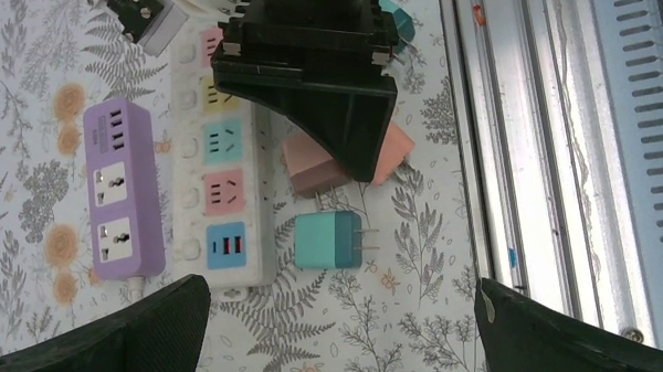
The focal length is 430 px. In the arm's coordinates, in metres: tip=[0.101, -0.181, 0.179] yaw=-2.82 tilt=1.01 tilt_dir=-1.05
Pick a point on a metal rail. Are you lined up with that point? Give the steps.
Metal rail: at (539, 131)
Going straight down, the gripper lands at: (413, 282)
Gap right in the picture ≈ 0.090 m
Gap up in the picture ≈ 0.106 m
Picture right, in the arm's axes = (cos(yaw), sin(yaw)) = (cos(-2.82), sin(-2.82)) = (-0.949, -0.316)
Picture up, in the arm's axes = (-sin(yaw), cos(yaw)) = (0.316, -0.949)
Move = gap right × picture right + gap up × picture up = 0.090 × (-0.949, -0.316) + 0.106 × (0.316, -0.949) = (-0.052, -0.129) m
New position = tip + move = (0.101, -0.181) + (-0.052, -0.129) = (0.049, -0.310) m
Distance to move = √((-0.052)² + (-0.129)²) = 0.139 m
Lined up (within 0.02 m)? 0.139 ≥ 0.02, so no
